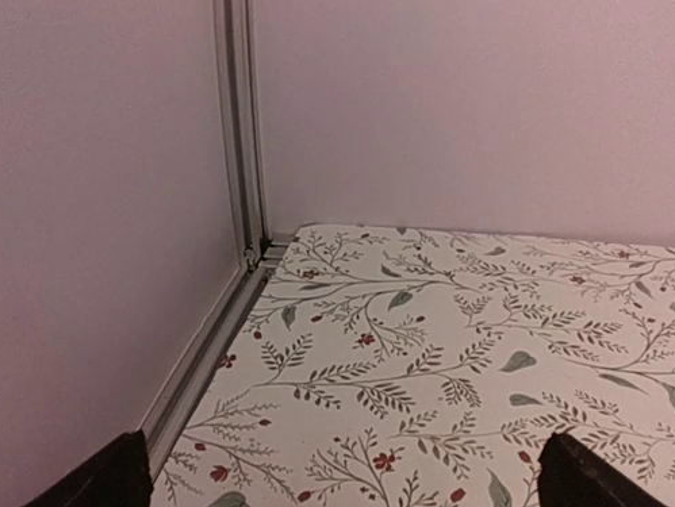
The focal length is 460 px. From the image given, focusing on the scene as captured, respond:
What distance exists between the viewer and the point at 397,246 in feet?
1.581

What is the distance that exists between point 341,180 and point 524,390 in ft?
0.984

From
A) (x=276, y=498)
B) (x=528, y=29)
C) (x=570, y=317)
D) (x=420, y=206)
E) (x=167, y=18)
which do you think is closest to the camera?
(x=276, y=498)

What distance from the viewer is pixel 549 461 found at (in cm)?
9.1

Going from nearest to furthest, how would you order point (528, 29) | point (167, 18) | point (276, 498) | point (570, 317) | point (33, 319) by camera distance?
1. point (33, 319)
2. point (276, 498)
3. point (167, 18)
4. point (570, 317)
5. point (528, 29)

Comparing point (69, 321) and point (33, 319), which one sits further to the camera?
point (69, 321)

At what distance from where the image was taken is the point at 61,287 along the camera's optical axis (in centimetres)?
23.8

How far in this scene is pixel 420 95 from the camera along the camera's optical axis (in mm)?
443

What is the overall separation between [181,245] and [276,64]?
0.212m

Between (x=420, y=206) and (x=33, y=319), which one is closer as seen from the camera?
(x=33, y=319)

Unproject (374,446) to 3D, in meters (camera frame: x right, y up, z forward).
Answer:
(0.022, -0.118, 0.264)

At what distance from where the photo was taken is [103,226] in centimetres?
27.9

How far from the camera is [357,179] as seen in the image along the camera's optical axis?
0.500 metres

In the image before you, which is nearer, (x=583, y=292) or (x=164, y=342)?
(x=164, y=342)

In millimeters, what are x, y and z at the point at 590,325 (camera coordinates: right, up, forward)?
(214, -63, 349)

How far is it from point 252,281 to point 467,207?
245mm

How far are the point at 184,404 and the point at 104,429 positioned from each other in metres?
0.061

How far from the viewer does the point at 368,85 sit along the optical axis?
1.469 feet

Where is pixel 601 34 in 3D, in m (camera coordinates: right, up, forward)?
(0.265, 0.217, 0.375)

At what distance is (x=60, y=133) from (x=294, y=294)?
0.245m

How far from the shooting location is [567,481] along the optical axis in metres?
0.081

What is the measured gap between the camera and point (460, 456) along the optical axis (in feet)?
0.833

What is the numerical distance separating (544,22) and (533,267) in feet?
0.808
